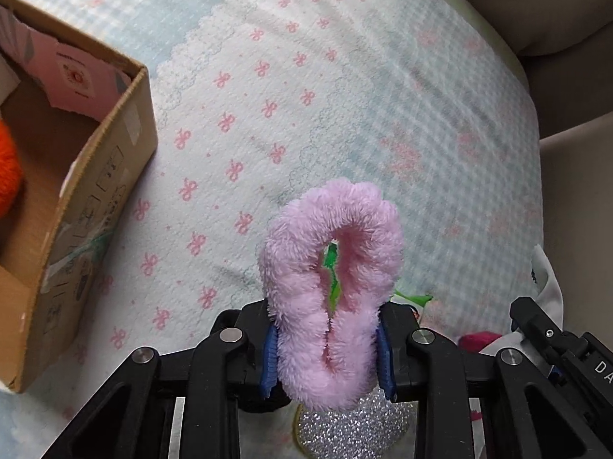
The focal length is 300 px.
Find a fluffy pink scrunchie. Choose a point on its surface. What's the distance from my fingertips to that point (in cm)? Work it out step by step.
Where the fingertips would meet: pixel (328, 283), depth ≈ 13.1 cm
Fluffy pink scrunchie: pixel (326, 357), depth ≈ 8.6 cm
Ahead = object depth − fingertip depth = 8.6 − 13.1 = -4.5 cm
Right of the fingertips ≈ 0.0 cm
Down from the fingertips ≈ 1.3 cm
Straight-line distance = √(ahead² + right² + down²) = √((-4.5)² + 0.0² + 1.3²) = 4.7 cm
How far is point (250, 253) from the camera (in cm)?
21.0
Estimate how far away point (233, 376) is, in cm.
6.6
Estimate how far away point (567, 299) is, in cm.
42.0
